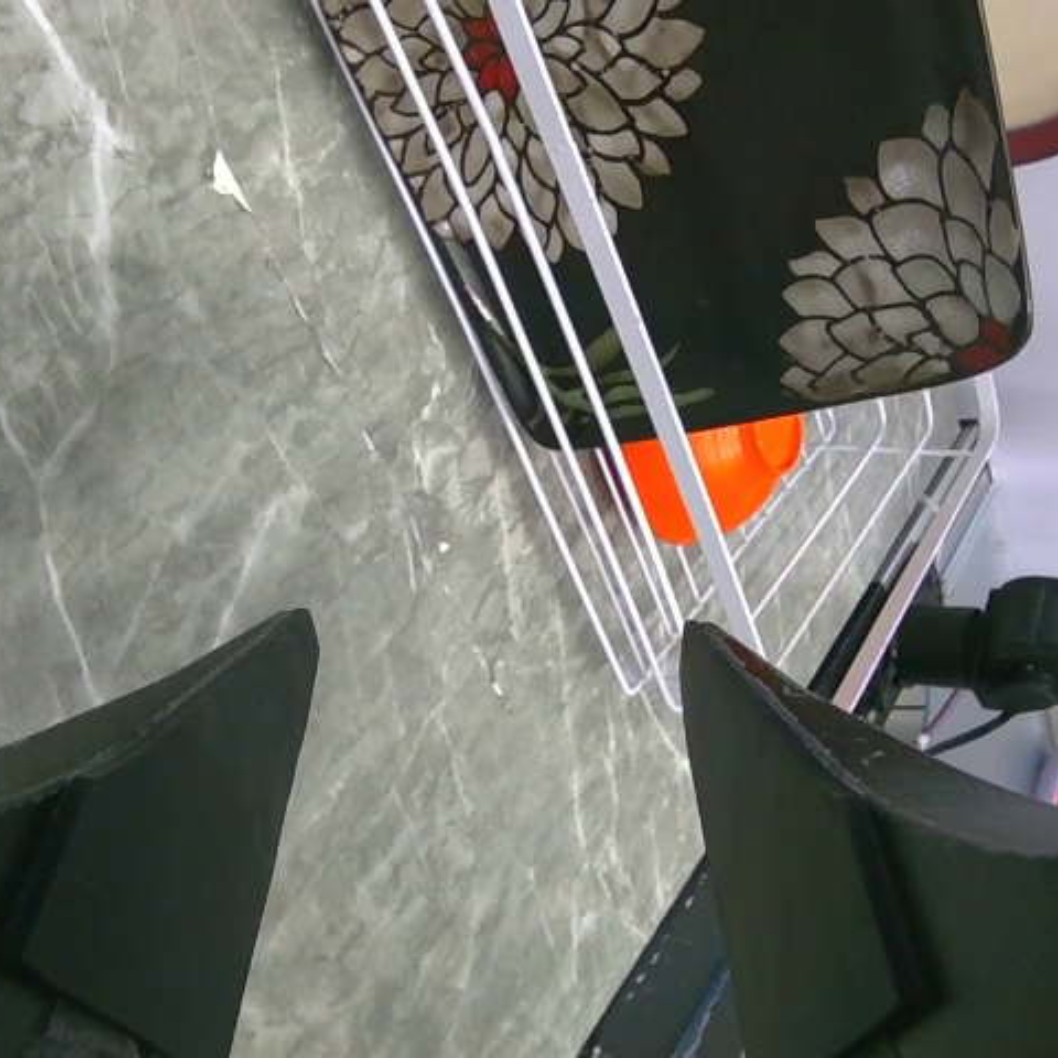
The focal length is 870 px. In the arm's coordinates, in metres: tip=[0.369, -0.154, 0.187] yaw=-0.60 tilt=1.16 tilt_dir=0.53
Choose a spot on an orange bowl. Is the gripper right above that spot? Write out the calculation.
Orange bowl: at (746, 457)
Going straight down, the gripper lands at: (130, 622)
Error right in the image ≈ 0.245 m
Error up in the image ≈ 0.079 m
Image right, in the arm's axes = (cos(yaw), sin(yaw)) = (cos(-0.60), sin(-0.60)) = (0.825, -0.565)
Image up, in the arm's axes = (-sin(yaw), cos(yaw)) = (0.565, 0.825)
Move = error right × image right + error up × image up = 0.245 × (0.825, -0.565) + 0.079 × (0.565, 0.825) = (0.247, -0.073) m
New position = tip + move = (0.369, -0.154) + (0.247, -0.073) = (0.616, -0.227) m
Distance to move = √(0.247² + (-0.073)²) = 0.258 m
Lined up (within 0.02 m)? 0.258 ≥ 0.02, so no
